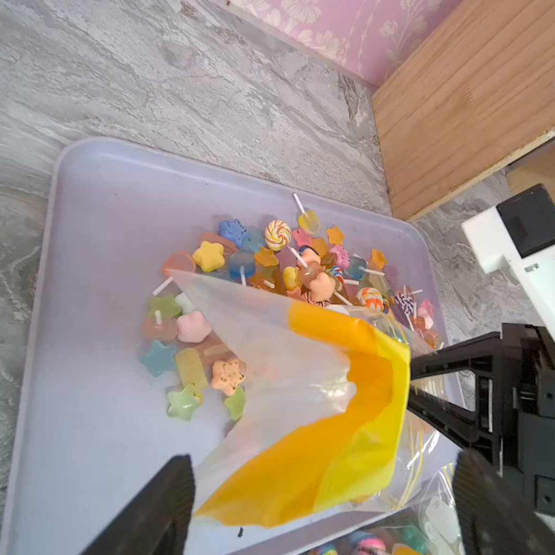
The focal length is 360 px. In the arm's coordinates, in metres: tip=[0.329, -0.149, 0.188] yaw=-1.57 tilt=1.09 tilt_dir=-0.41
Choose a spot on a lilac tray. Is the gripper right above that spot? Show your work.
Lilac tray: pixel (134, 197)
Spot straight below the gripper: (151, 468)
Gap right in the picture ≈ -0.048 m
Gap up in the picture ≈ 0.164 m
Picture right, in the arm's axes = (cos(yaw), sin(yaw)) = (cos(-1.57), sin(-1.57)) = (0.001, -1.000)
Picture up, in the arm's axes = (-sin(yaw), cos(yaw)) = (1.000, 0.001)
Move = gap right × picture right + gap up × picture up = -0.048 × (0.001, -1.000) + 0.164 × (1.000, 0.001) = (0.164, 0.048) m
Goal = tip + move = (0.329, -0.149) + (0.164, 0.048) = (0.493, -0.101) m
Length of the move = √(0.164² + 0.048²) = 0.171 m
Lined up (within 0.02 m)? 0.171 ≥ 0.02, so no
